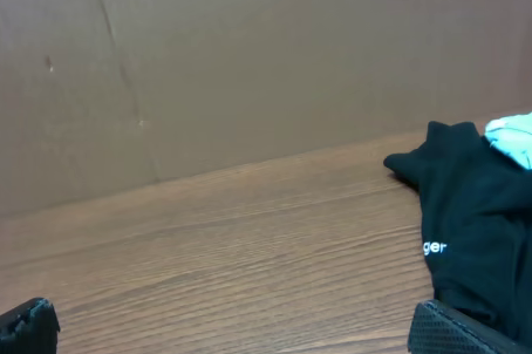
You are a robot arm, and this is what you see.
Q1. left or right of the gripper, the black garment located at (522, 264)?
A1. Right

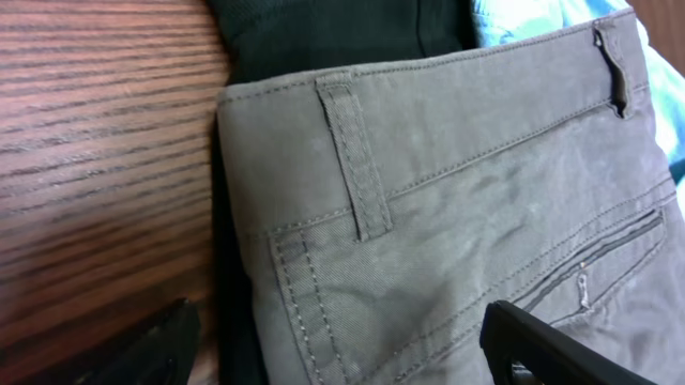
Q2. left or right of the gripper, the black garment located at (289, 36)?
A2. Left

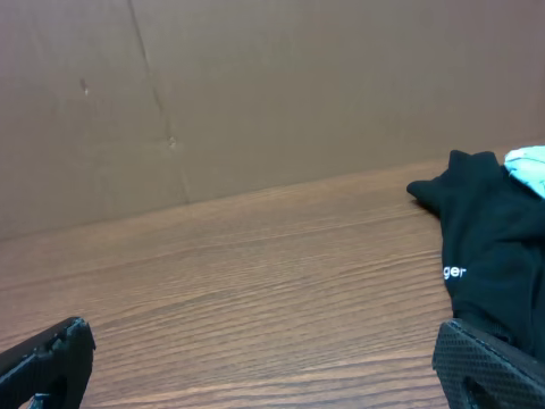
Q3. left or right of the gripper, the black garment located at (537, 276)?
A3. Right

